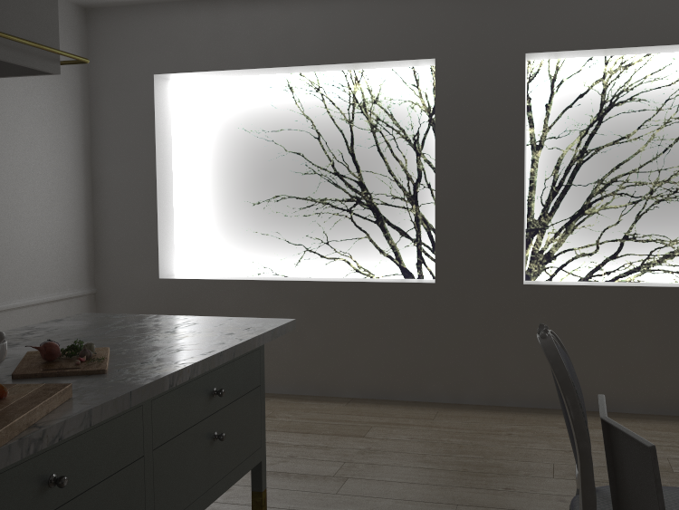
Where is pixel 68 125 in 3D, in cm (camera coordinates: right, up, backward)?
(-164, 78, -487)

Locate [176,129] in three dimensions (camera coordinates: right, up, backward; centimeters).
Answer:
(-109, 84, -539)

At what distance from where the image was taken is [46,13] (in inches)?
81.9

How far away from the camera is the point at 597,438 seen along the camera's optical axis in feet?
12.6

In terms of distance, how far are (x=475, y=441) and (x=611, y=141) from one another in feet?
6.55

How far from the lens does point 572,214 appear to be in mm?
4751

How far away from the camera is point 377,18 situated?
458 centimetres

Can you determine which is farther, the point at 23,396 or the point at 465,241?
the point at 465,241

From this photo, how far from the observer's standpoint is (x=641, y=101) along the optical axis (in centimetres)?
462

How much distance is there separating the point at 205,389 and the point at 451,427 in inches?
79.3

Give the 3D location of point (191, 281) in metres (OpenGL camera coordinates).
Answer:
(-0.92, -0.16, -4.98)

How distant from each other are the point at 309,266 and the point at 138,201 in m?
1.15

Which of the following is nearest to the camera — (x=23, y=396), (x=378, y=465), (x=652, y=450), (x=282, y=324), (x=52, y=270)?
(x=652, y=450)

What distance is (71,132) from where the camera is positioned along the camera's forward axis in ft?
16.1

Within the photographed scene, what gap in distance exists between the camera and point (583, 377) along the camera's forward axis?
4.40 meters

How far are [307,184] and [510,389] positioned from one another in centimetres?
181

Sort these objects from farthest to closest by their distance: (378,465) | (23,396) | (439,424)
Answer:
1. (439,424)
2. (378,465)
3. (23,396)

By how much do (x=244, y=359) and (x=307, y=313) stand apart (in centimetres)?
212

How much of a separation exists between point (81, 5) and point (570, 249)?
10.9 ft

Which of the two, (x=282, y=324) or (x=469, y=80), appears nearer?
(x=282, y=324)

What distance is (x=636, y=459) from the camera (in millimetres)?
1370

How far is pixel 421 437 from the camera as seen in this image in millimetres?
3895

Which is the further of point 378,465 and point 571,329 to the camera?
point 571,329
